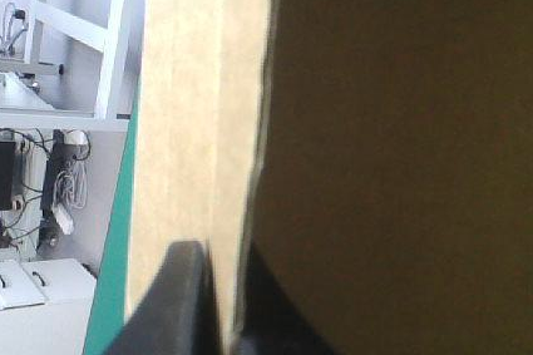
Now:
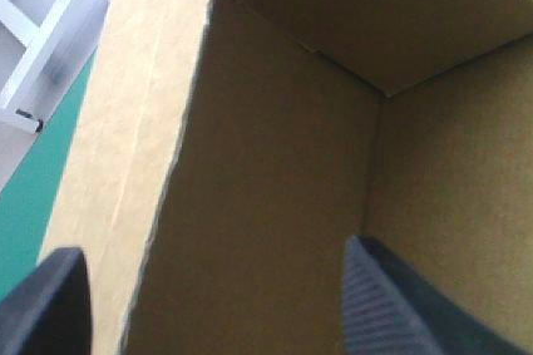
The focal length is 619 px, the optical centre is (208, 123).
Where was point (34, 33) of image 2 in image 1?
[104, 36]
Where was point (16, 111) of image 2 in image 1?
[116, 116]
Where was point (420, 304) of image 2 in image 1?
on the gripper
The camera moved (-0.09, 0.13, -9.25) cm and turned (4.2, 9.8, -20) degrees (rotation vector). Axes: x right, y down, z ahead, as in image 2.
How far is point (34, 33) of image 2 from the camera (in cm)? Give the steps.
In image 1: (104, 36)
Lens distortion: small
Corrected for the turn = (104, 36) rotated by (-4.2, -9.8, 20) degrees = (25, 29)
Shift in x = 25 − 34 = -9 px, too small to triangulate
Depth by eye ≈ 186.2 cm
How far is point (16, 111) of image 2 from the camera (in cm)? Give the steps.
In image 1: (116, 116)
Lens distortion: small
Corrected for the turn = (116, 116) rotated by (-4.2, -9.8, 20) degrees = (6, 110)
Shift in x = 6 − 16 = -10 px
Pixels from centre = 6 − 208 = -202 px
Depth = (focal length × move right − pixels from centre × move ahead) ÷ shift = (619 × (-0.09) − (-202) × (-9.25)) ÷ (-10) = (-55.71 − 1868.5) ÷ (-10) = -1924.21 ÷ (-10) = 192.4 cm
